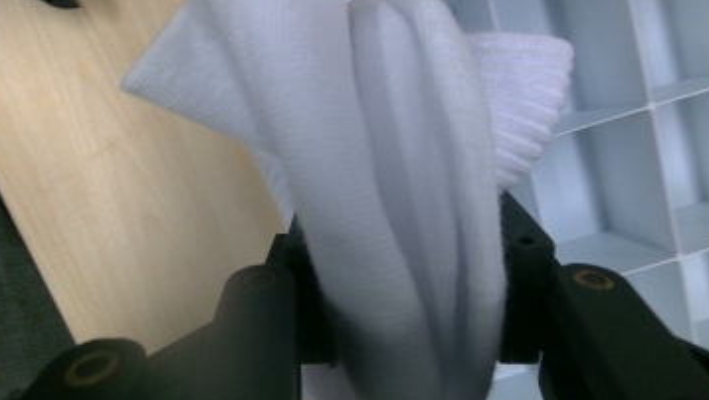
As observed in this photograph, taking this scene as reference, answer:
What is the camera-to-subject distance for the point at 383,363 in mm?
79

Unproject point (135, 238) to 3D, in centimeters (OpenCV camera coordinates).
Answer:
(-12.5, 2.2, 24.8)

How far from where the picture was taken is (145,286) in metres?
0.254

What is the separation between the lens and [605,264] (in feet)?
0.717

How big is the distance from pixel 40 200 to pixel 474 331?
0.846ft

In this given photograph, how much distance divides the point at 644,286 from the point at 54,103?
327mm

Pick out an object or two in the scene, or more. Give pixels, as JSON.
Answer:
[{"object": "white folded cloth", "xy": [379, 177]}]

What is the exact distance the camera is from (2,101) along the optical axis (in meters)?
0.232

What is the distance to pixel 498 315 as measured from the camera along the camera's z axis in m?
0.077

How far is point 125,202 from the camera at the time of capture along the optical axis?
0.802ft

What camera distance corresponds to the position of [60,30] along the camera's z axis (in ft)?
0.742

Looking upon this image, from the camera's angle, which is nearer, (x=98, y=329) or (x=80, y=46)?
(x=80, y=46)

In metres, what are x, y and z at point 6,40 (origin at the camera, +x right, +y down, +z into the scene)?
(-0.183, -0.084, 0.226)

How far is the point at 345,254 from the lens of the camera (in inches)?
2.96

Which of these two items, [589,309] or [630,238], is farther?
[630,238]

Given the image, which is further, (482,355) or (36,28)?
(36,28)

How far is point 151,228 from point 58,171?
59 mm

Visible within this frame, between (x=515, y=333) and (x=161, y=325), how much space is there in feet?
0.772
